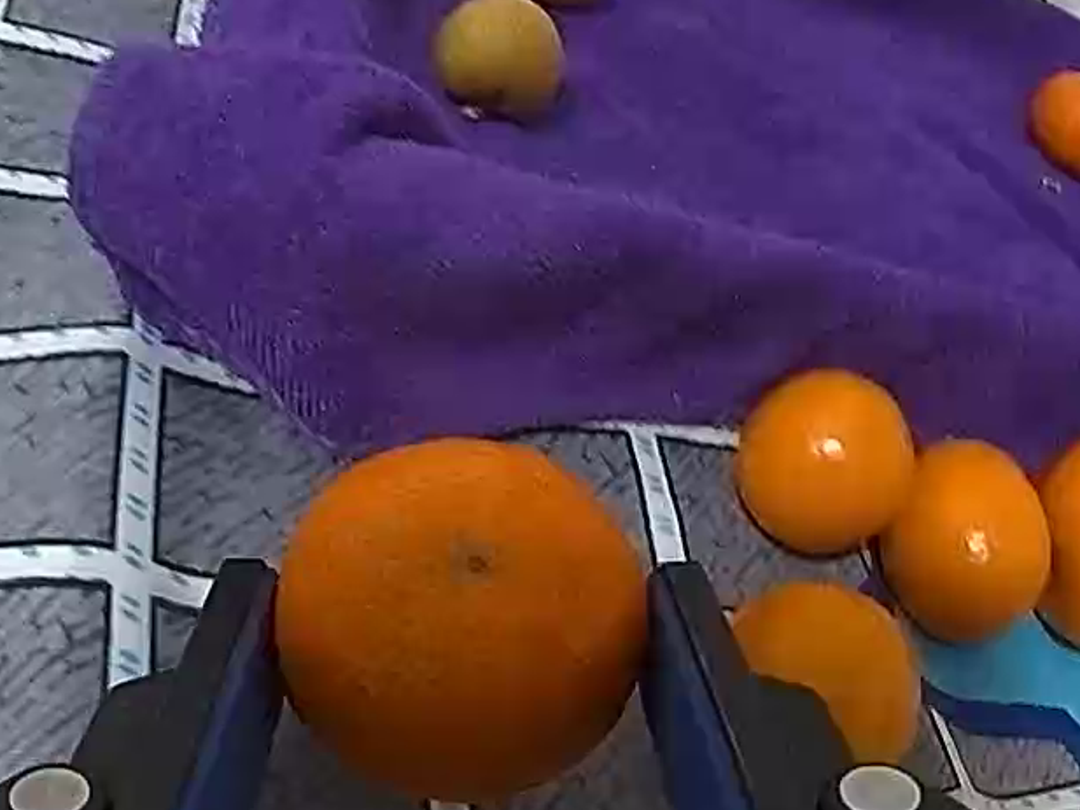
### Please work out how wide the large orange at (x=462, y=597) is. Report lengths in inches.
Around 1.5in

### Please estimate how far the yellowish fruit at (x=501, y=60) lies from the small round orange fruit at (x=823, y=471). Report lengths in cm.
Around 10.8cm

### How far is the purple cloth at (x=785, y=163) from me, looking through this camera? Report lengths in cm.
Around 25.9cm

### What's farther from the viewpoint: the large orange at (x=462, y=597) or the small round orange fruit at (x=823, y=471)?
The small round orange fruit

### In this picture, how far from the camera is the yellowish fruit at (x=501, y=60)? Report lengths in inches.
Around 8.6in

